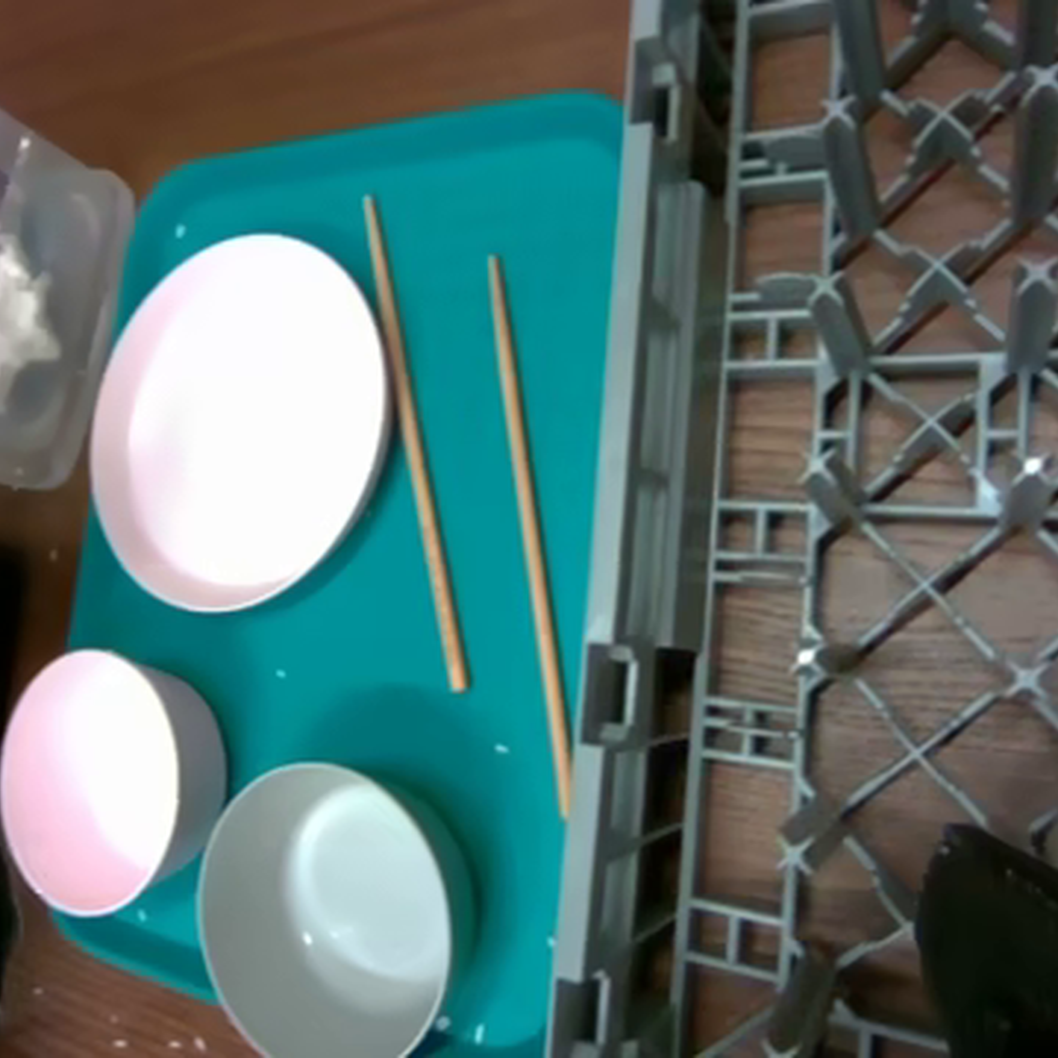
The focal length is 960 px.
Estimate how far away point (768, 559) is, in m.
0.341
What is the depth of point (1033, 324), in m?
0.266
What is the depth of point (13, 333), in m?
0.495
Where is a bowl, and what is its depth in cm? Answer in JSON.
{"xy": [113, 765], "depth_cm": 47.3}
